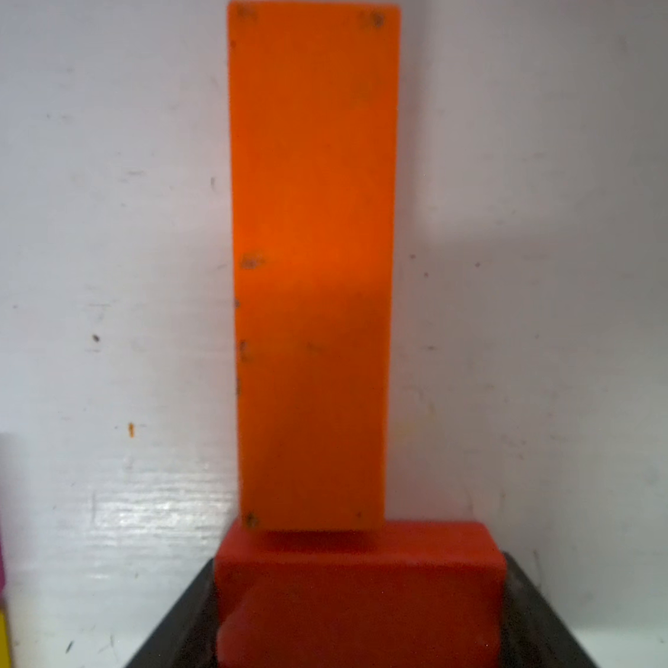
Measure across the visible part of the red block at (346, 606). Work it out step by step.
Real span ≈ 5.3 cm
Opposite edges: (218, 606), (501, 607)
Span in the image = √((501 - 218)² + (607 - 606)²) = 283 px
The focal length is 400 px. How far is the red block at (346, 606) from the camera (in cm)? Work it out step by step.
Distance from the camera = focal length · real span / span in the image = 400 · 5.3 / 283 = 7.5 cm
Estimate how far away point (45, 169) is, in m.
0.073
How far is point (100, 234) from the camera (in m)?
0.076
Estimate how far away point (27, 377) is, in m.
0.080
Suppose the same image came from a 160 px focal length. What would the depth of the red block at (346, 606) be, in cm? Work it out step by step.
Distance from the camera = focal length · real span / span in the image = 160 · 5.3 / 283 = 3.0 cm
